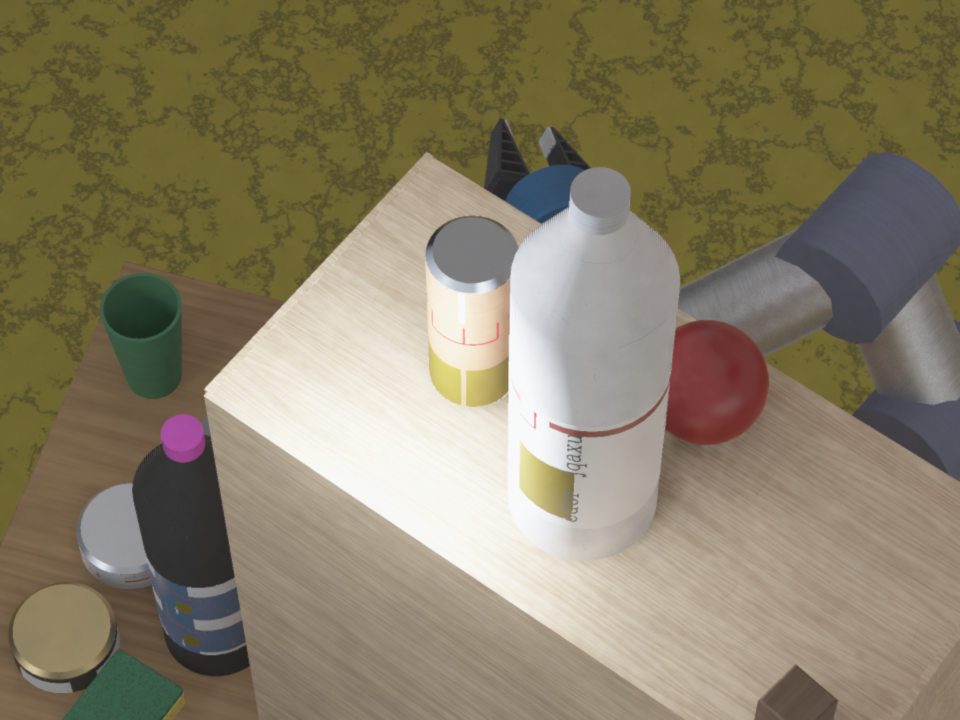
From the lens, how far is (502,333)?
1.609 meters

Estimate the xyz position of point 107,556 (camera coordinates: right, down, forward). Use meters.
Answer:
(-0.298, 0.157, 2.230)

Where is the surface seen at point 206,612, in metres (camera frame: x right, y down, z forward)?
(-0.208, 0.192, 2.116)

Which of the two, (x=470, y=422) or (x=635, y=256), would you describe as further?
(x=470, y=422)

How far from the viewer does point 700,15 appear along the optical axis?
3.727 meters

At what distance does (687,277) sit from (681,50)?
0.360 metres

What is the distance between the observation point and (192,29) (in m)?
3.716

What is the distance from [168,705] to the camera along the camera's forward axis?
2.171m

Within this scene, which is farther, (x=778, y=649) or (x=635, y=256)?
(x=778, y=649)

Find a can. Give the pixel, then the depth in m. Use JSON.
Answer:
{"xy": [63, 636], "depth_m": 2.193}

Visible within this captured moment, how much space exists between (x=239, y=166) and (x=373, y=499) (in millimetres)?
2002

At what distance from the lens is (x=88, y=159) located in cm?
360.6

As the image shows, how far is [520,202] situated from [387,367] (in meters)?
0.505

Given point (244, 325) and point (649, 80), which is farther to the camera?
point (649, 80)

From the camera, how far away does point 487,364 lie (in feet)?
5.343

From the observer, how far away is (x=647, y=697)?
1578 millimetres

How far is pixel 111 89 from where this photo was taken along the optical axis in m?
3.665

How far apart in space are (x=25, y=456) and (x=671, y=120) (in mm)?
945
